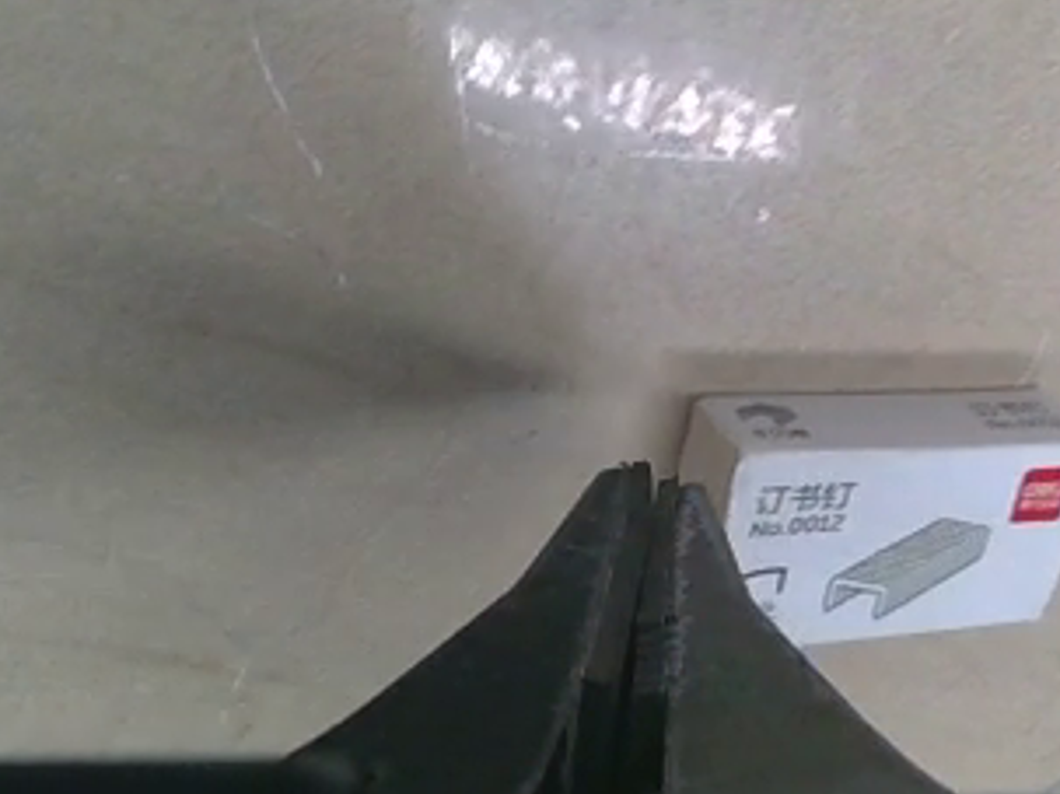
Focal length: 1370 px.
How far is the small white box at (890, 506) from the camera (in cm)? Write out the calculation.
Physical size ≈ 3.3 cm
Endpoints: (888, 392), (894, 633)
Size in pixels = √((894 − 888)² + (633 − 392)²) = 241 px
Depth = focal length × physical size / size in pixels = 1370 × 3.3 / 241 = 18.8 cm
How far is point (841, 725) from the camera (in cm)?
8.0
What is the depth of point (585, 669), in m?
0.089
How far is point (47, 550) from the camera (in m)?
0.149
